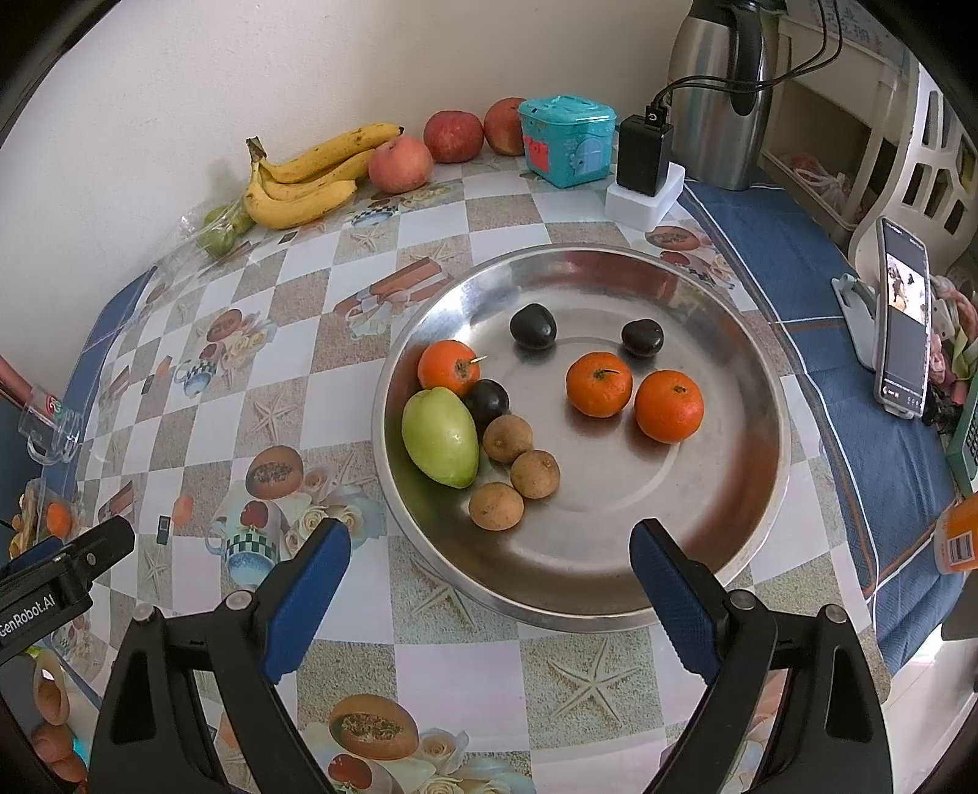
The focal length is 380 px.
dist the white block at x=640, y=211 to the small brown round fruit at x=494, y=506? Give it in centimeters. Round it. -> 27 centimeters
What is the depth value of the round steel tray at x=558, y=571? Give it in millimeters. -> 174 millimeters
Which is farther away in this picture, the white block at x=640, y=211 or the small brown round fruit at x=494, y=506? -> The white block
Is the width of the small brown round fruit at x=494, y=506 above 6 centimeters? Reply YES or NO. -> NO
